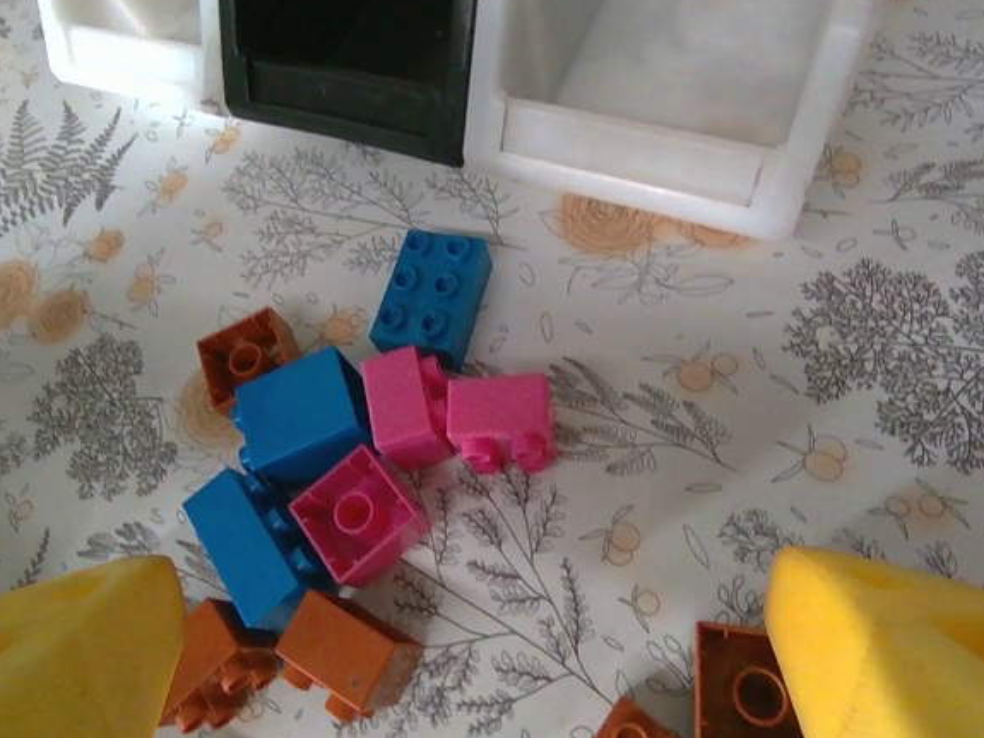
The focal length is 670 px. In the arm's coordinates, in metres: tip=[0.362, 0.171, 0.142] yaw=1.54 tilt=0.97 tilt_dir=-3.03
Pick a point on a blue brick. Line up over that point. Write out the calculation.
Blue brick: at (300, 416)
Going straight down, the gripper lands at: (562, 651)
Gap right in the image ≈ -0.077 m
Gap up in the image ≈ 0.071 m
Image right, in the arm's axes = (cos(yaw), sin(yaw)) = (cos(1.54), sin(1.54)) = (0.031, 1.000)
Image up, in the arm's axes = (-sin(yaw), cos(yaw)) = (-1.000, 0.031)
Move = gap right · image right + gap up · image up = -0.077 · (0.031, 1.000) + 0.071 · (-1.000, 0.031) = (-0.073, -0.075) m
New position = tip + move = (0.362, 0.171) + (-0.073, -0.075) = (0.289, 0.096) m
Length of the move = √((-0.073)² + (-0.075)²) = 0.105 m
Already lined up (within 0.02 m)? 0.105 ≥ 0.02, so no
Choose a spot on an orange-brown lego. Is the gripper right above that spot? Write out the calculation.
Orange-brown lego: at (337, 648)
Going straight down, the gripper lands at: (562, 651)
Gap right in the image ≈ -0.060 m
Gap up in the image ≈ 0.001 m
Image right, in the arm's axes = (cos(yaw), sin(yaw)) = (cos(1.54), sin(1.54)) = (0.031, 1.000)
Image up, in the arm's axes = (-sin(yaw), cos(yaw)) = (-1.000, 0.031)
Move = gap right · image right + gap up · image up = -0.060 · (0.031, 1.000) + 0.001 · (-1.000, 0.031) = (-0.003, -0.060) m
New position = tip + move = (0.362, 0.171) + (-0.003, -0.060) = (0.359, 0.111) m
Length of the move = √((-0.003)² + (-0.060)²) = 0.060 m
Lined up (within 0.02 m)? 0.060 ≥ 0.02, so no
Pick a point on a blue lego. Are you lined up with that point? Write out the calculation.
Blue lego: at (433, 297)
Going straight down, the gripper lands at: (562, 651)
Gap right in the image ≈ -0.035 m
Gap up in the image ≈ 0.118 m
Image right, in the arm's axes = (cos(yaw), sin(yaw)) = (cos(1.54), sin(1.54)) = (0.031, 1.000)
Image up, in the arm's axes = (-sin(yaw), cos(yaw)) = (-1.000, 0.031)
Move = gap right · image right + gap up · image up = -0.035 · (0.031, 1.000) + 0.118 · (-1.000, 0.031) = (-0.119, -0.031) m
New position = tip + move = (0.362, 0.171) + (-0.119, -0.031) = (0.243, 0.140) m
Length of the move = √((-0.119)² + (-0.031)²) = 0.123 m
Lined up (within 0.02 m)? 0.123 ≥ 0.02, so no
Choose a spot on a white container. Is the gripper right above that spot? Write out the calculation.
White container: at (664, 65)
Going straight down, the gripper lands at: (562, 651)
Gap right in the image ≈ 0.066 m
Gap up in the image ≈ 0.230 m
Image right, in the arm's axes = (cos(yaw), sin(yaw)) = (cos(1.54), sin(1.54)) = (0.031, 1.000)
Image up, in the arm's axes = (-sin(yaw), cos(yaw)) = (-1.000, 0.031)
Move = gap right · image right + gap up · image up = 0.066 · (0.031, 1.000) + 0.230 · (-1.000, 0.031) = (-0.228, 0.073) m
New position = tip + move = (0.362, 0.171) + (-0.228, 0.073) = (0.134, 0.244) m
Length of the move = √((-0.228)² + 0.073²) = 0.239 m
Lined up (within 0.02 m)? 0.239 ≥ 0.02, so no
